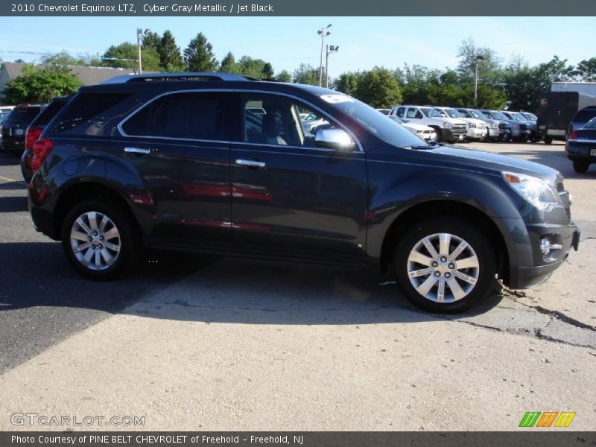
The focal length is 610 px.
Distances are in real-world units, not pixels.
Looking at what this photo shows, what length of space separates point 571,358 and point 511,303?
45.2 inches

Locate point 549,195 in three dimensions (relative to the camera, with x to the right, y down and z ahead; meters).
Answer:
(2.07, -0.23, 5.00)

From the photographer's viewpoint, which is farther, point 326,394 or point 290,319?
point 290,319

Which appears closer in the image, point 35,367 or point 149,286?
point 35,367

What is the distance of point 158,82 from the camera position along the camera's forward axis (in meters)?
5.85

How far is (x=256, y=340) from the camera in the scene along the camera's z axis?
14.7 ft

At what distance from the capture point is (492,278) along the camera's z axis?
191 inches

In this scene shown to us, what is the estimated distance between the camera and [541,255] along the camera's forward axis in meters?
4.84

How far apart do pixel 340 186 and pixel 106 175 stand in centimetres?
226

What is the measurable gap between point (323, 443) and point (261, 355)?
116cm

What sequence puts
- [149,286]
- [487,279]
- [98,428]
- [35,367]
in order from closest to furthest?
[98,428] < [35,367] < [487,279] < [149,286]

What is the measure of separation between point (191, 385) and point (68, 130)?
133 inches

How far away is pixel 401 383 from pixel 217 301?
2.10 m

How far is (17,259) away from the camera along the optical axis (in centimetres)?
674

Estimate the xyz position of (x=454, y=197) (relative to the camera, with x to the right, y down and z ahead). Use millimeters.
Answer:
(1238, -204, 4828)

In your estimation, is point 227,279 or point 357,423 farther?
point 227,279

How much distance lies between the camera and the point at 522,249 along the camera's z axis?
4.79 m

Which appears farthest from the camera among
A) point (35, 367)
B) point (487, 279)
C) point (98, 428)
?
point (487, 279)

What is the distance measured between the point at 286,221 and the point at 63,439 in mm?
2630

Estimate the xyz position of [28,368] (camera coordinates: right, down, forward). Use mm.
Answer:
(-1753, 943, 3961)

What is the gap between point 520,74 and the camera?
232ft

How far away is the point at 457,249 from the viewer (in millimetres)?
4879

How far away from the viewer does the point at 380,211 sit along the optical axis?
4.99 metres
